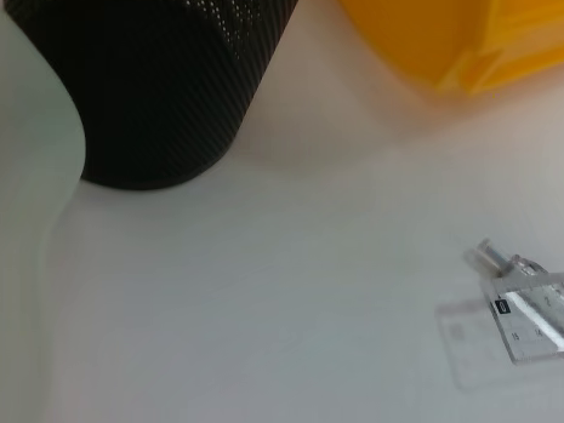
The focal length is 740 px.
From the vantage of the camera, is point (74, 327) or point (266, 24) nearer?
point (266, 24)

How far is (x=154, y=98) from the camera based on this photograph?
204 millimetres

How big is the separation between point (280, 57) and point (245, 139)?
4.3cm

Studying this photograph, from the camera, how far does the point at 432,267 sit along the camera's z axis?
26.9 centimetres

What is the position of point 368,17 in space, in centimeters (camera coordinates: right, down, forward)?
(3.4, -7.6, 29.5)

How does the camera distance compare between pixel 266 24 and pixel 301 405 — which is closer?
pixel 266 24

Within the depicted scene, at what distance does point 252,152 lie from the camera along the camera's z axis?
10.55 inches

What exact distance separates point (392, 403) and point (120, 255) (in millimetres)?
100

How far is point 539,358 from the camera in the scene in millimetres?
264

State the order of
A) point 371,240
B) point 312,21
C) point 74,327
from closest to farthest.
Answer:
point 74,327 < point 371,240 < point 312,21

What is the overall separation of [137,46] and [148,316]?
0.086 metres

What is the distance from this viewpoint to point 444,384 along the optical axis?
25.0cm

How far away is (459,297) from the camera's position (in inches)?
10.51

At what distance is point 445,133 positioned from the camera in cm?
29.9

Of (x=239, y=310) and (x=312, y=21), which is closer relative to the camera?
(x=239, y=310)

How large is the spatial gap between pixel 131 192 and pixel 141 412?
73 millimetres

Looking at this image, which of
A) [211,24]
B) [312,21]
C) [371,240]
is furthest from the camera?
[312,21]

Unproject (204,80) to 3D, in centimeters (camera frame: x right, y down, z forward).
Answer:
(-2.1, -3.6, 20.2)

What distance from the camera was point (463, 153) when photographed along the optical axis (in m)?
0.298

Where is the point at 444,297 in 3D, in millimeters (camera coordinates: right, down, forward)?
(58, 31, 265)

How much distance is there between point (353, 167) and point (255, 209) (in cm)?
4.4

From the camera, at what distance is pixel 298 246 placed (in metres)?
0.257

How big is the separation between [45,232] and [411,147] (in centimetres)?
15.9
